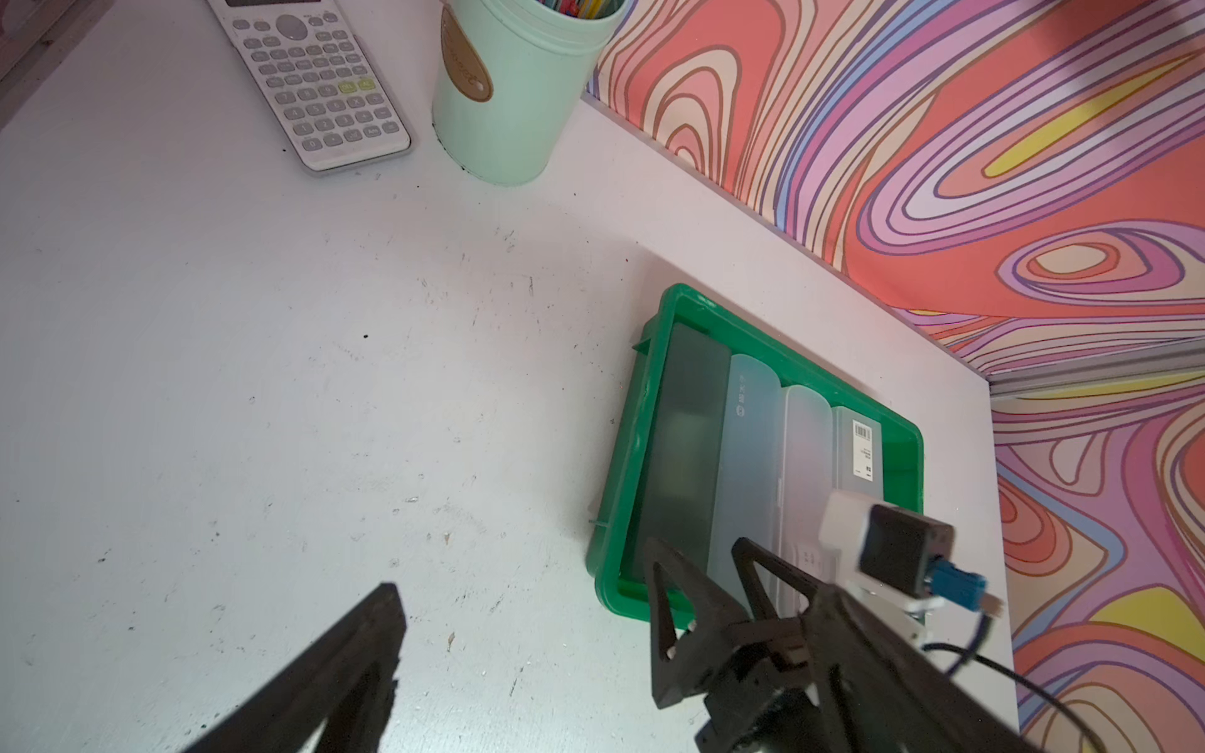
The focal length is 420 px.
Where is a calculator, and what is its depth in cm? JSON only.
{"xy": [299, 48], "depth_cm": 30.5}
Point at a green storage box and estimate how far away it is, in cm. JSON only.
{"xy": [688, 307], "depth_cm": 37.4}
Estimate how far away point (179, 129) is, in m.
0.276
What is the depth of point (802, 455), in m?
0.432
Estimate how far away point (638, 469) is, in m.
0.309
